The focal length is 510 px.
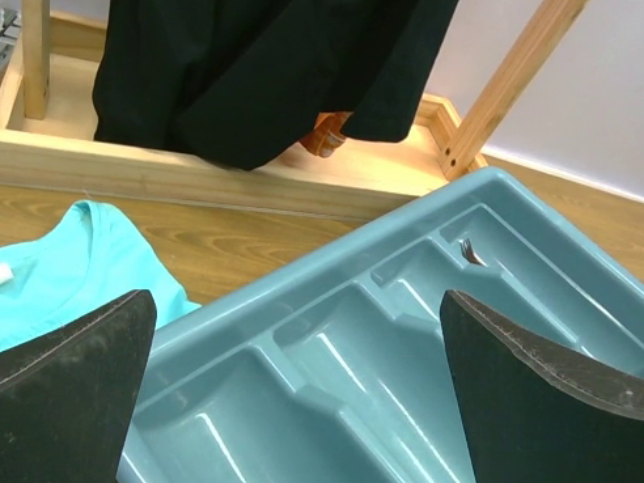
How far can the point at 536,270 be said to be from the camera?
1.925 feet

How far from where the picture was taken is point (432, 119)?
784mm

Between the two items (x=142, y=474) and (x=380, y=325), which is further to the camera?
(x=380, y=325)

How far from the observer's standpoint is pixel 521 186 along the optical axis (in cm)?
59.5

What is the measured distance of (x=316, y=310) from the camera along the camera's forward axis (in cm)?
43.3

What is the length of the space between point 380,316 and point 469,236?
0.22 m

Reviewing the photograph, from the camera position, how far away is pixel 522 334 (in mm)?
108

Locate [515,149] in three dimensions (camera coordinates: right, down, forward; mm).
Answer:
(321, -152, 850)

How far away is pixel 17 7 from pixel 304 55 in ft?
1.46

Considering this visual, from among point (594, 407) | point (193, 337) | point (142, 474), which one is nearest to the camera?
point (594, 407)

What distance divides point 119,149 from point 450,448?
0.38 metres

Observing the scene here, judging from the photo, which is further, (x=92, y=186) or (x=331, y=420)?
(x=92, y=186)

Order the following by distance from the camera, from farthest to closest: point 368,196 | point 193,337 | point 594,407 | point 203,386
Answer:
point 368,196
point 203,386
point 193,337
point 594,407

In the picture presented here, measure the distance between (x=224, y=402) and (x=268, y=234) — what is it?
0.657 ft

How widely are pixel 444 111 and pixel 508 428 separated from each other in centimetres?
71.6

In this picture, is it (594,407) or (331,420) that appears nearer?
(594,407)

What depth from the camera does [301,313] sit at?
0.42m

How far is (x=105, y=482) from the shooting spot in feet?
0.38

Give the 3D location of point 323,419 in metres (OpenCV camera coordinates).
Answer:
(0.001, 0.121, 0.347)

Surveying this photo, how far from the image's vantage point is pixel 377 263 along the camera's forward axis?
1.576 feet

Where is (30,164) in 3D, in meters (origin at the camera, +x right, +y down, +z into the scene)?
(-0.256, -0.068, 0.444)

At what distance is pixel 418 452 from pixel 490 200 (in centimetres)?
32.5

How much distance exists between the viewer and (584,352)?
545 millimetres
